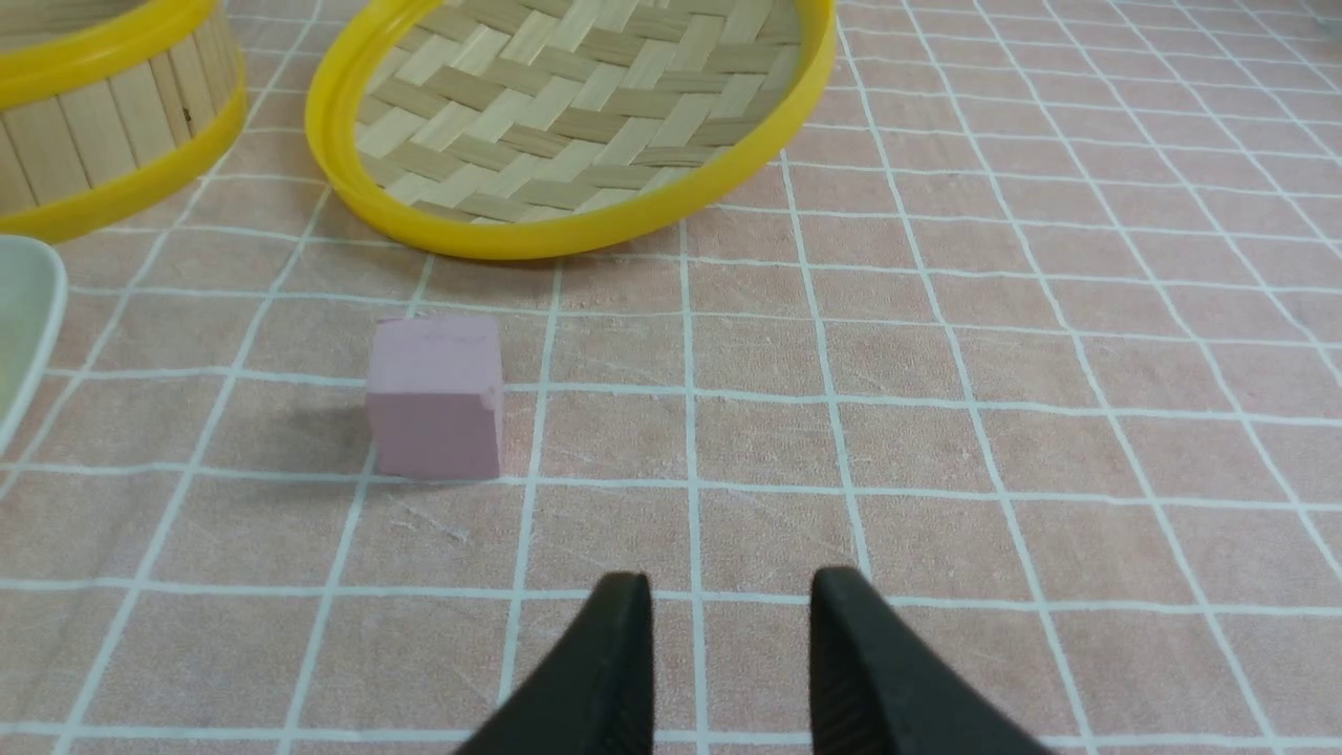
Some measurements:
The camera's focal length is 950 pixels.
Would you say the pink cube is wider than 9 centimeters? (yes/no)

No

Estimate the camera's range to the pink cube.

Approximately 26.0 centimeters

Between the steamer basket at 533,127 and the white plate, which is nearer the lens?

The white plate

